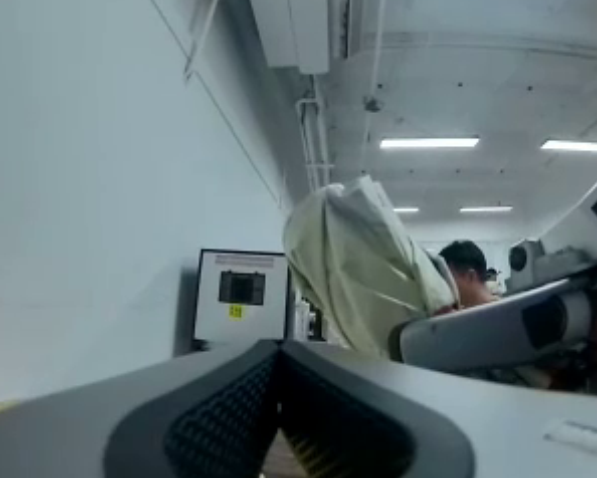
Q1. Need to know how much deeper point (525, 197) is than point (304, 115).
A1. Subtracting the depth of point (304, 115) from that of point (525, 197) gives 343 cm.

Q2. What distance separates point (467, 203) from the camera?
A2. The depth of point (467, 203) is 675 cm.

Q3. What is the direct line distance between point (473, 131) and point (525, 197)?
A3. Taking depth into account, point (473, 131) and point (525, 197) are 325 cm apart.

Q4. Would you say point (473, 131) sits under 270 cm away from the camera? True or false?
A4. false

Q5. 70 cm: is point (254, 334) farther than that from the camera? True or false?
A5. true

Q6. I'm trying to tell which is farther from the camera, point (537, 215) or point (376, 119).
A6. Of the pair point (537, 215) and point (376, 119), the one farther out is point (537, 215).

